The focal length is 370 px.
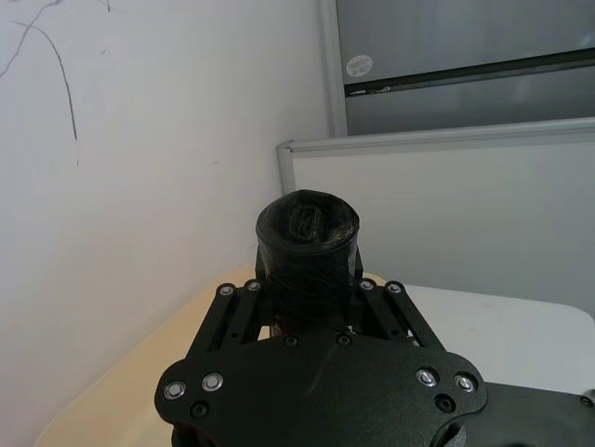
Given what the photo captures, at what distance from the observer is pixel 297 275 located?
0.471ft

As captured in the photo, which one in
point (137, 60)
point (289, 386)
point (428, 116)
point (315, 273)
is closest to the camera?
point (289, 386)

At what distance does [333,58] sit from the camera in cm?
105.0

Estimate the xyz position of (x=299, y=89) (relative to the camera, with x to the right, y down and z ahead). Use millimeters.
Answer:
(8, -322, 873)

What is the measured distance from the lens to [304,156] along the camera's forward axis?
0.801m

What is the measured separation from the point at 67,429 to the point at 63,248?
0.175 metres

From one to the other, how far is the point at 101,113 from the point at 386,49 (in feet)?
2.864

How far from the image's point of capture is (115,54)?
0.388m

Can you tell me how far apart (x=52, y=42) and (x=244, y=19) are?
1.193 feet

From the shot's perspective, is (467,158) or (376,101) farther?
(376,101)

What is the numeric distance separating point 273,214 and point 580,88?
1084 mm

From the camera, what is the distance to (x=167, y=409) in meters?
0.100

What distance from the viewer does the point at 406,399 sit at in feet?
0.329

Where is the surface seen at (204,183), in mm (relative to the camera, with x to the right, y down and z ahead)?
(-139, -62, 557)

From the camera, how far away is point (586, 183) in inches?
25.19

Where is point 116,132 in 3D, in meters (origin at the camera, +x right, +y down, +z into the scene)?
(-0.198, -0.101, 0.401)

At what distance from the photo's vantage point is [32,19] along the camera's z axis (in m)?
0.310

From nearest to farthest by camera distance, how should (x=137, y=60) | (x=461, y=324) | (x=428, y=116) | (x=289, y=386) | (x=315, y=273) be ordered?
1. (x=289, y=386)
2. (x=315, y=273)
3. (x=137, y=60)
4. (x=461, y=324)
5. (x=428, y=116)

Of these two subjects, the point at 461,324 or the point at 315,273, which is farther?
the point at 461,324

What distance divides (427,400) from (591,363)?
0.573 m

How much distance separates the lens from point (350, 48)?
1057 mm

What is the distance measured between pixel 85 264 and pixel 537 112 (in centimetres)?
107.6

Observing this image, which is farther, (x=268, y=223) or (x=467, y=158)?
(x=467, y=158)
